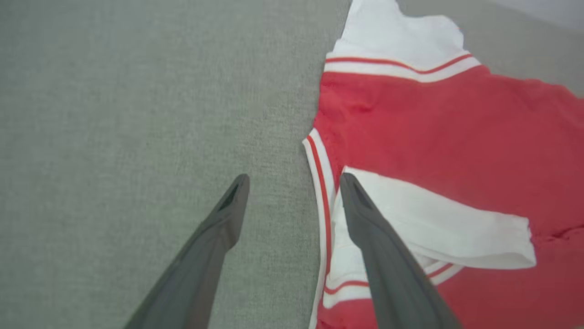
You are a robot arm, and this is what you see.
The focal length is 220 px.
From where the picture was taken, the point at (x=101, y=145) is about 151 millimeters away.
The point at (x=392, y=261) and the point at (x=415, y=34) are 256 millimeters apart.
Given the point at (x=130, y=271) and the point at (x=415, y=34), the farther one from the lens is the point at (x=415, y=34).
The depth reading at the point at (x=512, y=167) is 183 millimeters.
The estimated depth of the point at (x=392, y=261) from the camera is 64 millimeters.
